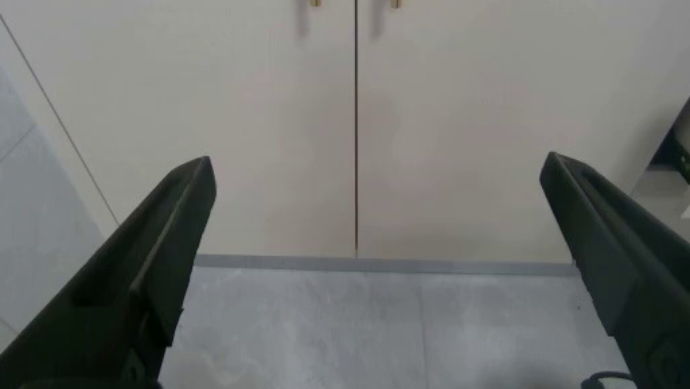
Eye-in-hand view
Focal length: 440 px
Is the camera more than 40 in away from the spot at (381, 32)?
no
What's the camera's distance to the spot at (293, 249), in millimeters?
The spot at (293, 249) sits about 743 mm away.
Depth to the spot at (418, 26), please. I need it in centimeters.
Depth: 46 cm.
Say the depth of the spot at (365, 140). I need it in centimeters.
Maybe 57 cm.
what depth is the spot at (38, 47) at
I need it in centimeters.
The depth is 50 cm.
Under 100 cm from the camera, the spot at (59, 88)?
yes
